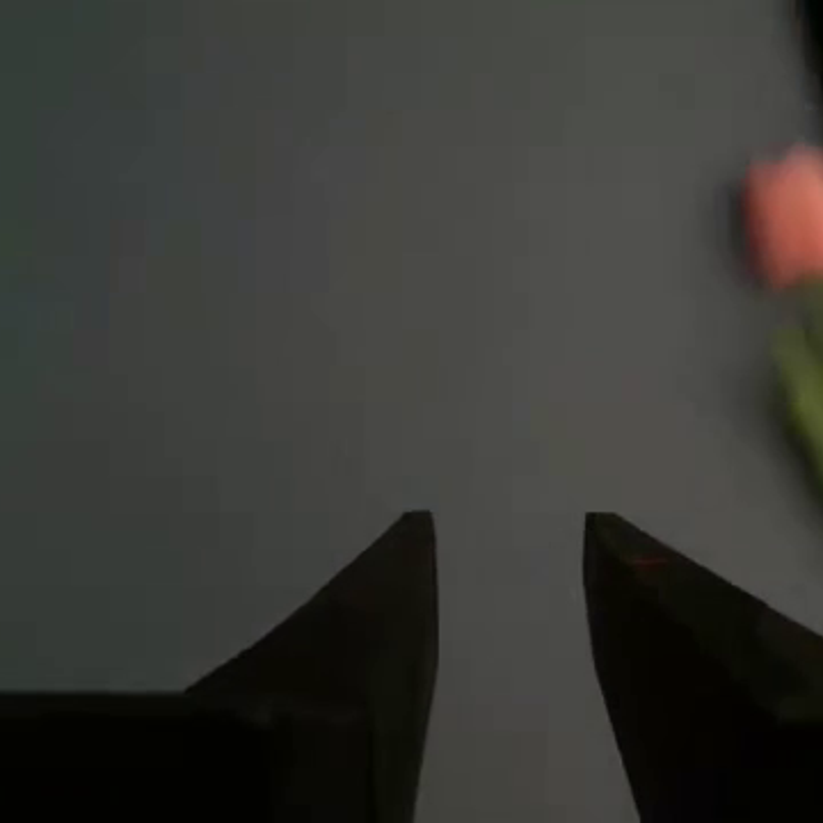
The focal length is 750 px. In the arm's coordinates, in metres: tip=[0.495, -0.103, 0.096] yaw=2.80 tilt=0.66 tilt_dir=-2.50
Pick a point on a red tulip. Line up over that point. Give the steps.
Red tulip: at (796, 190)
Spot straight below the gripper: (337, 543)
Error right in the picture ≈ 0.163 m
Error up in the picture ≈ 0.127 m
Picture right, in the arm's axes = (cos(yaw), sin(yaw)) = (cos(2.80), sin(2.80)) = (-0.942, 0.335)
Picture up, in the arm's axes = (-sin(yaw), cos(yaw)) = (-0.335, -0.942)
Move = error right × picture right + error up × picture up = 0.163 × (-0.942, 0.335) + 0.127 × (-0.335, -0.942) = (-0.196, -0.065) m
New position = tip + move = (0.495, -0.103) + (-0.196, -0.065) = (0.299, -0.168) m
Distance to move = √((-0.196)² + (-0.065)²) = 0.206 m
Lined up to begin with (within 0.02 m)? 0.206 ≥ 0.02, so no
